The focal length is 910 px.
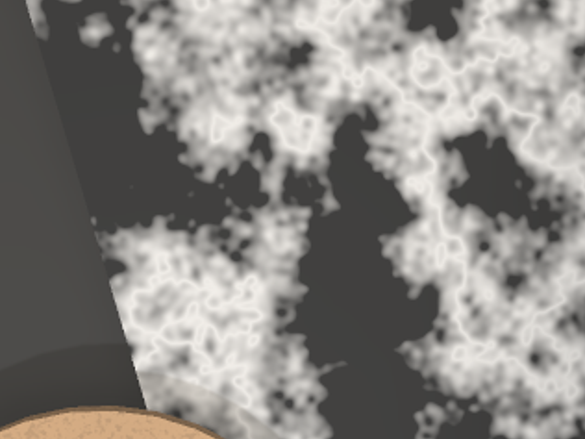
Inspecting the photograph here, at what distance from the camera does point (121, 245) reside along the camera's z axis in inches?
6.61

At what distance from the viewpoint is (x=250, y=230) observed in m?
0.171

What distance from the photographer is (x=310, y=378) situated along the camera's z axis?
17.3 cm

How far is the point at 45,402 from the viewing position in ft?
0.558

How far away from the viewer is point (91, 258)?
0.170 m

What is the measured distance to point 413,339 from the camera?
175 mm

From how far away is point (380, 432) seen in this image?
0.574ft

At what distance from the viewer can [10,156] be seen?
16.8 cm
